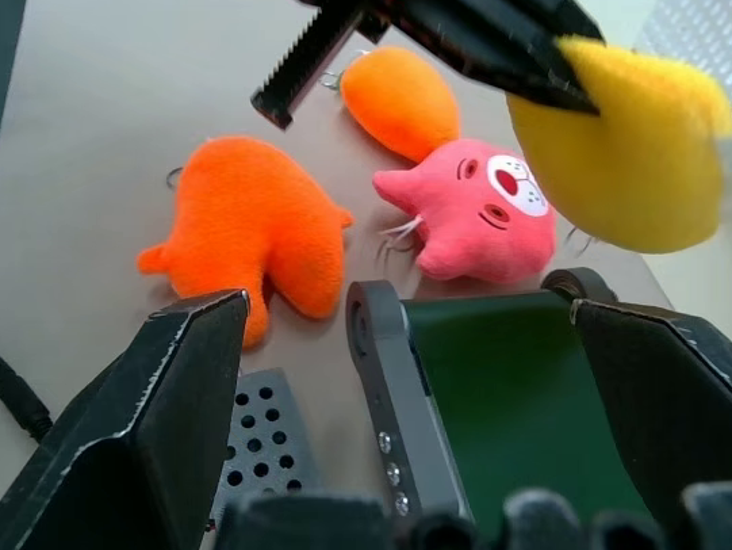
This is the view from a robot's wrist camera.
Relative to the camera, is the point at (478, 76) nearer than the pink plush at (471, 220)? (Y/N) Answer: Y
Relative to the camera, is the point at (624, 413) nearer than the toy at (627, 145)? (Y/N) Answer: Y
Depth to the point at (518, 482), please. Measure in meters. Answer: around 0.179 m
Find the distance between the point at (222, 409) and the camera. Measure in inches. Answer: around 3.4 in
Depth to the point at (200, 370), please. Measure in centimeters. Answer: around 7.4 cm
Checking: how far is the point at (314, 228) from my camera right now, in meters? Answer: around 0.272 m
